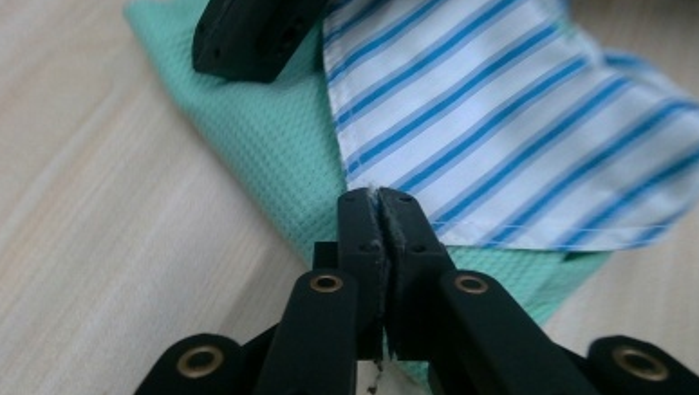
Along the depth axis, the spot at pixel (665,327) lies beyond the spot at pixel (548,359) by 8.3 centimeters.
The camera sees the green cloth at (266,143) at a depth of 10.5 centimeters.
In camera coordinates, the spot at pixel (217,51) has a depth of 11.3 centimeters.
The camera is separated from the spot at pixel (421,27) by 13.1 centimeters.
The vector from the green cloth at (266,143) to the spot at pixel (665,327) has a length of 14.6 centimeters.
